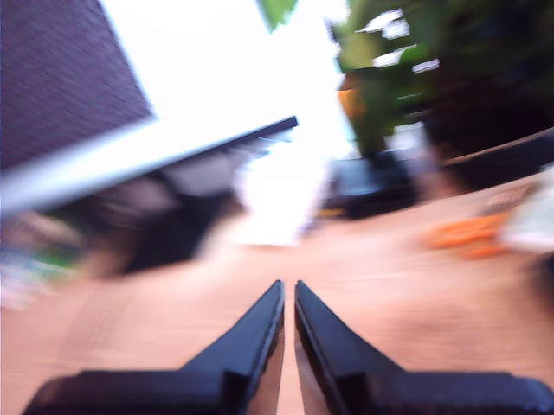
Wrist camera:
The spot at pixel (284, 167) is 2.2 in above the work surface.
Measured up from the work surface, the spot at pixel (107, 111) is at 7.7 in.
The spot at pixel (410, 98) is 3.8 in above the work surface.
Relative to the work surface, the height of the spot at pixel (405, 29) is 6.4 in.
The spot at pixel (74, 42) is 10.7 in above the work surface.
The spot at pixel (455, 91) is 3.0 in above the work surface.
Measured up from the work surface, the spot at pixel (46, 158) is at 6.8 in.
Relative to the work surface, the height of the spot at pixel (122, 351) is 0.0 in.
